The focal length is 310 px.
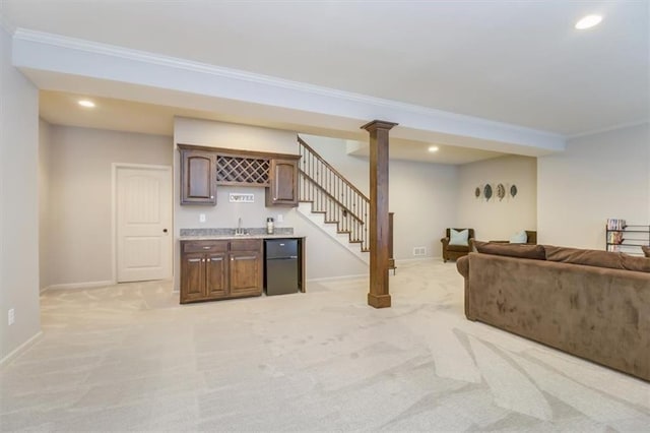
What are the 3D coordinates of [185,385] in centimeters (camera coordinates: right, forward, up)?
(-98, 215, -119)

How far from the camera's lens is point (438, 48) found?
2.78 metres

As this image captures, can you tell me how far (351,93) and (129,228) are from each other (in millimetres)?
4542

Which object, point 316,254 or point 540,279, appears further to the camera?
point 316,254

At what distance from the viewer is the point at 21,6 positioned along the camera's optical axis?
2264 millimetres

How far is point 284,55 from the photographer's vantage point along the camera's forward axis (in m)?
2.93

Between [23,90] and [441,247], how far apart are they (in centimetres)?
864

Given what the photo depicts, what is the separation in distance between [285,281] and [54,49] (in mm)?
3643

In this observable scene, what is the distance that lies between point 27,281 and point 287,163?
3442 millimetres

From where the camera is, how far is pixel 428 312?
3777mm

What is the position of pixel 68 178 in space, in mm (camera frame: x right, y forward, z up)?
(-4241, 5078, 630)

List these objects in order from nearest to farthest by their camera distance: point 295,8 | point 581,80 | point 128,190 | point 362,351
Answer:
point 295,8, point 362,351, point 581,80, point 128,190

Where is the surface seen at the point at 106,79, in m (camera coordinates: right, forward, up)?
(-2.02, 2.83, 1.26)

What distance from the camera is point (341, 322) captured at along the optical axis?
135 inches

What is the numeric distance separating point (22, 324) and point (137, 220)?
3.07m

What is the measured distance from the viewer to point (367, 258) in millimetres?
6047

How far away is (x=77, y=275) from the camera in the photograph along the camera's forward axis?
16.9ft

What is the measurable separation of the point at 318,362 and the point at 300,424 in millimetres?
745

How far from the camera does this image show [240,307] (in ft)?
13.3

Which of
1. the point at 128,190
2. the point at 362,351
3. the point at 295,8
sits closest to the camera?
the point at 295,8

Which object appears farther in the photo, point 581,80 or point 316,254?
point 316,254

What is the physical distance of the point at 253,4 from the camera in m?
2.22

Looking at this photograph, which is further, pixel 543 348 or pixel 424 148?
pixel 424 148
